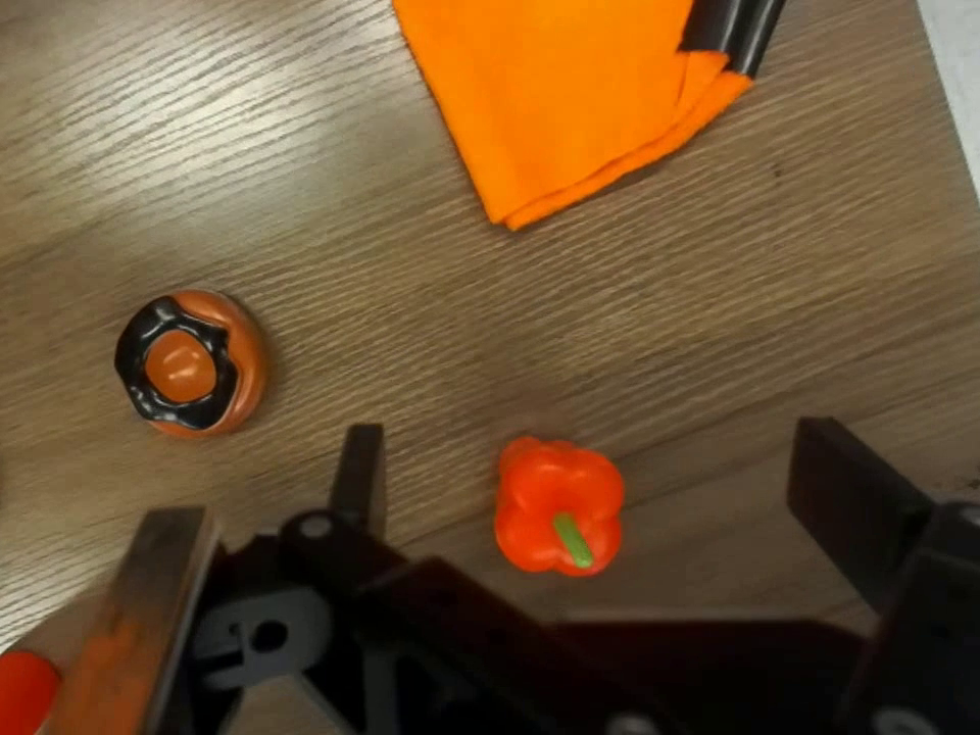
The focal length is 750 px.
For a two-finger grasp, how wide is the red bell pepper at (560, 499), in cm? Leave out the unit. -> 4.7
